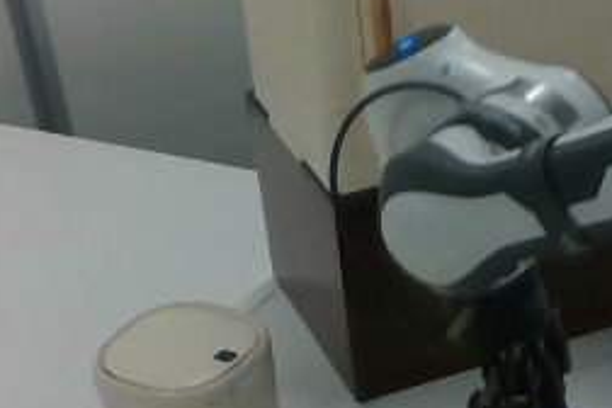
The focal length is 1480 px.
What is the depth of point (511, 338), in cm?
106.4
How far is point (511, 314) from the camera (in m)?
1.056
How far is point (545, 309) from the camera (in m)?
1.075
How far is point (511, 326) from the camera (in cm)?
105.9
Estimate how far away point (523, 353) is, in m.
1.099
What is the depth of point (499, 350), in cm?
106.8
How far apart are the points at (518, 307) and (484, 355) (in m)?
0.046
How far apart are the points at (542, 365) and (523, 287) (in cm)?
9.6
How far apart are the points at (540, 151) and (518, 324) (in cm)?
25.4
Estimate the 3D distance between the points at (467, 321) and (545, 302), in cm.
6.0
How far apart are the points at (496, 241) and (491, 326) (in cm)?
19.9
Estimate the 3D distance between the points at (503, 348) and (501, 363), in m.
0.013
